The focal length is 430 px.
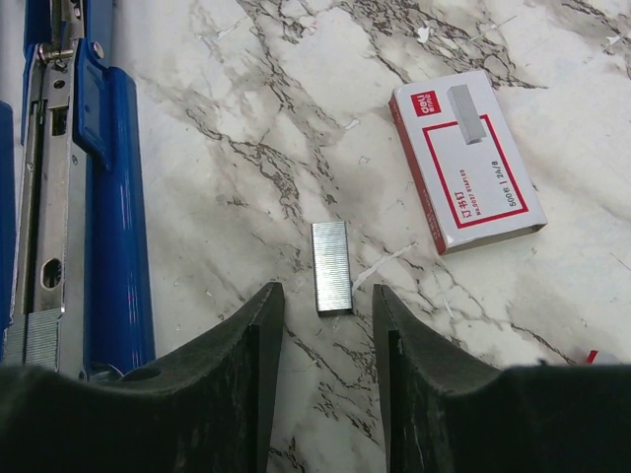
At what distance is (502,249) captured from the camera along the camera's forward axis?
15.6cm

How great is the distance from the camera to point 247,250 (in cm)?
16.2

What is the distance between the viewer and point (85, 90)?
0.16m

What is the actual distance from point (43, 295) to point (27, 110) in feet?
0.21

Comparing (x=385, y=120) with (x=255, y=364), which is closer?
(x=255, y=364)

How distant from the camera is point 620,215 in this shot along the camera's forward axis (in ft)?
0.52

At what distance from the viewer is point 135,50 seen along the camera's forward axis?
19.4 cm

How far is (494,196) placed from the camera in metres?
0.15

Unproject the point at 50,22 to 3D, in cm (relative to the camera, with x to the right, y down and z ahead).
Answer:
(-10.2, -8.3, 17.2)

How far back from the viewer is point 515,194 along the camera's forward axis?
0.15 metres

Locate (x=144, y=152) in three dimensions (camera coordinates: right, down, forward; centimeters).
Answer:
(-6.9, -3.4, 17.8)

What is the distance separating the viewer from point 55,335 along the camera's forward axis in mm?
126

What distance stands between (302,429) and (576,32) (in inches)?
8.03

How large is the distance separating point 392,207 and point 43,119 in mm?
128

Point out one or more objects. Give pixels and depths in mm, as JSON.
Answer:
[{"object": "red-framed label", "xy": [466, 161], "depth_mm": 157}, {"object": "white marble-pattern counter", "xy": [615, 326], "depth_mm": 144}, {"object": "metal channel", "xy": [77, 236], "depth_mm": 142}]

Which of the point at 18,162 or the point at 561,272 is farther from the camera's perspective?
the point at 18,162

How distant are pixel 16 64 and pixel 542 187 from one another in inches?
9.05
